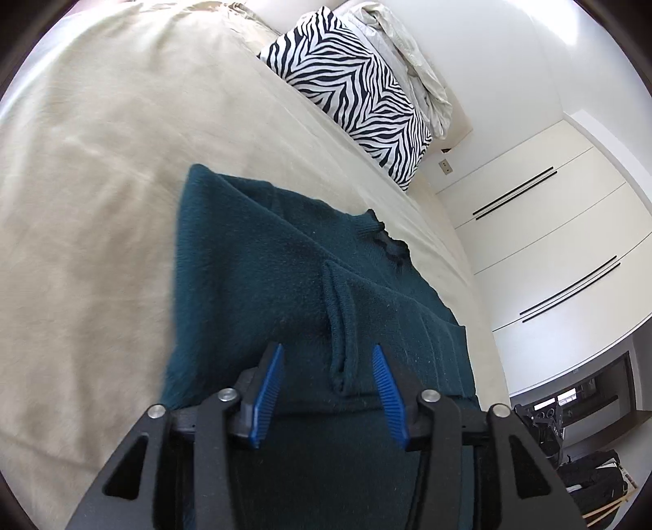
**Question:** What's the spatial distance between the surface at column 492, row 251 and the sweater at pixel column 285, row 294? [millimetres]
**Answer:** approx 2093 millimetres

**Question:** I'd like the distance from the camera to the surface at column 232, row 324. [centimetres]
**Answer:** The surface at column 232, row 324 sits about 12 centimetres away.

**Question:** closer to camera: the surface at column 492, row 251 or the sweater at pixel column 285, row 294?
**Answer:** That would be the sweater at pixel column 285, row 294.

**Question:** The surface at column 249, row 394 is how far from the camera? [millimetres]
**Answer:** The camera is 76 millimetres from the surface at column 249, row 394.

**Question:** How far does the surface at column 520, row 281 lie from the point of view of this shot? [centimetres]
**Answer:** It's 147 centimetres away.

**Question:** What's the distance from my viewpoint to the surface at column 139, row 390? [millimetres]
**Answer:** It's 74 millimetres away.

